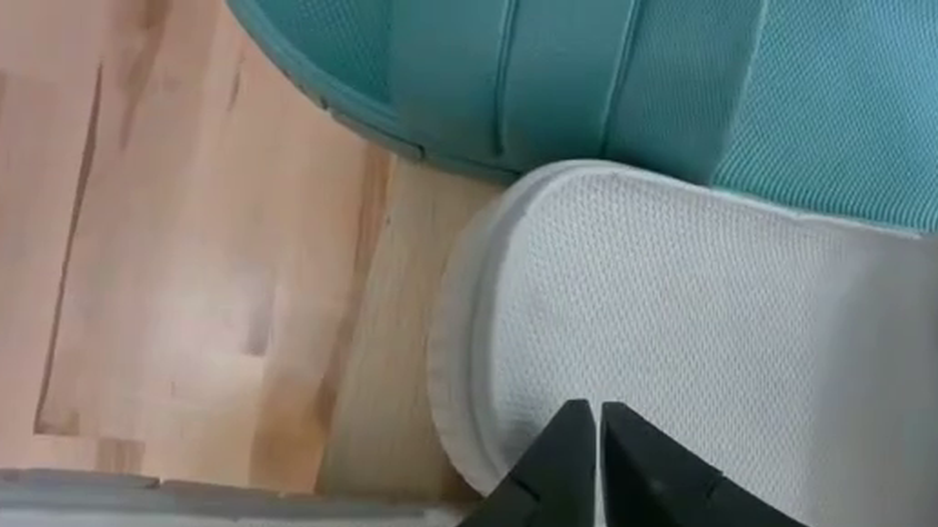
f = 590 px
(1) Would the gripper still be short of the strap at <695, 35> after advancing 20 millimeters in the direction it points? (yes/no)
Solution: Yes.
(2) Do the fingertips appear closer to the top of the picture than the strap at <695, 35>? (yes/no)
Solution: No.
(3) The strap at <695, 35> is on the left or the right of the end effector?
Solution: Right.
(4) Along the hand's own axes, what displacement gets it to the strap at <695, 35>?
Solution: 19 millimeters right, 69 millimeters up, 43 millimeters forward.
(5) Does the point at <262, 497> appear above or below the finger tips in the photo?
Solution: Below.
